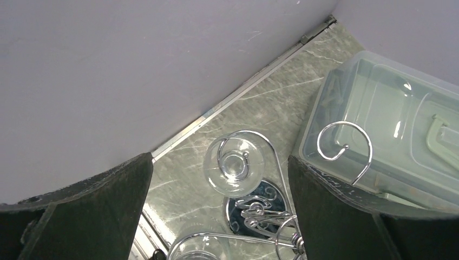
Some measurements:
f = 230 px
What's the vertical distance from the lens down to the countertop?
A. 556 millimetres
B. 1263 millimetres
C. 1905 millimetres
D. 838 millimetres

A.

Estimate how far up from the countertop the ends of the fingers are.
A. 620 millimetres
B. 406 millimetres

B.

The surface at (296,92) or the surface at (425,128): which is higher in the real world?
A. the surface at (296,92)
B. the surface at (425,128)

B.

